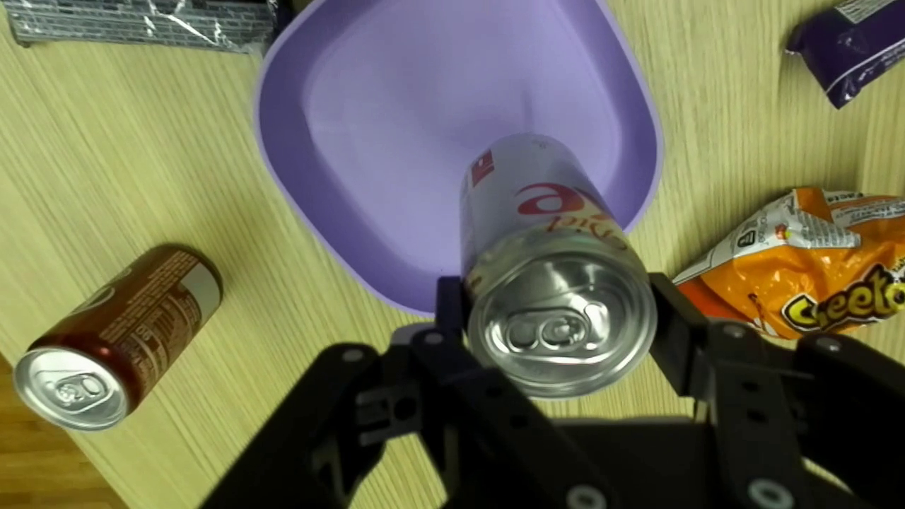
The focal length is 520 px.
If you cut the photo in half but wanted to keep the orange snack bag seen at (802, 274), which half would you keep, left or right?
Right.
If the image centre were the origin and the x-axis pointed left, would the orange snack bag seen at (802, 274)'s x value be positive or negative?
Negative.
